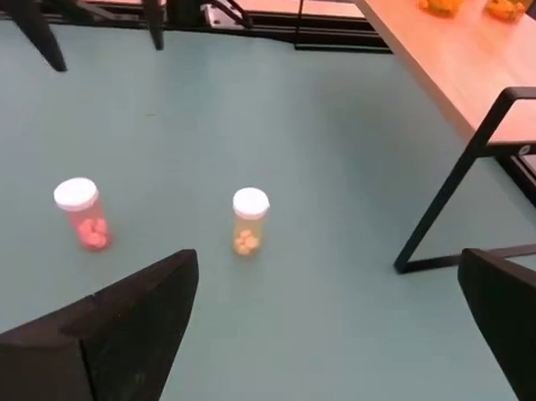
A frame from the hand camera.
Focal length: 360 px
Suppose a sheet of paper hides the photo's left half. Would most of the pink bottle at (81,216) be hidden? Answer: yes
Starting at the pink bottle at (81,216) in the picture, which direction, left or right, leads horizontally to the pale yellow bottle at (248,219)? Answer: right
